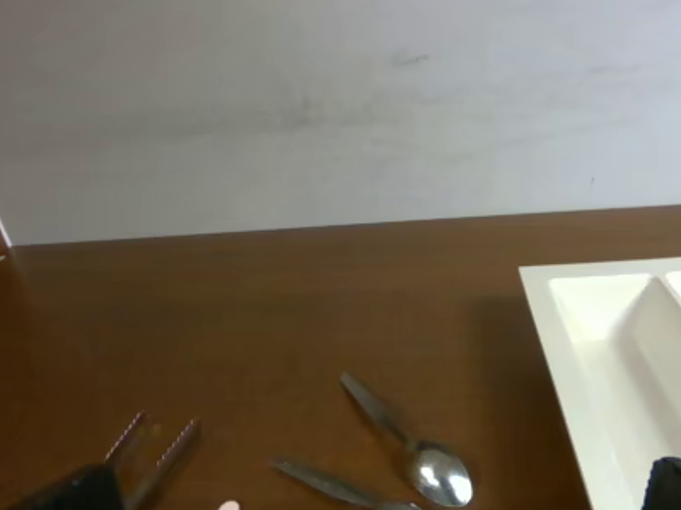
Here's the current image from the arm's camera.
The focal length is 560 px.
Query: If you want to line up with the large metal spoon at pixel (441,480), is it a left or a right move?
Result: right
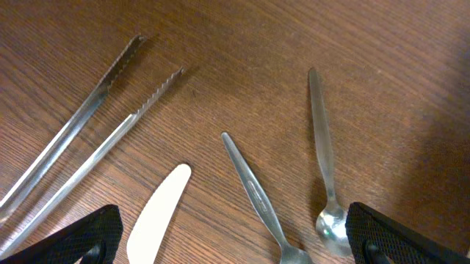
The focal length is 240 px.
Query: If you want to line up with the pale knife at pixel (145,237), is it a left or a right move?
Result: left
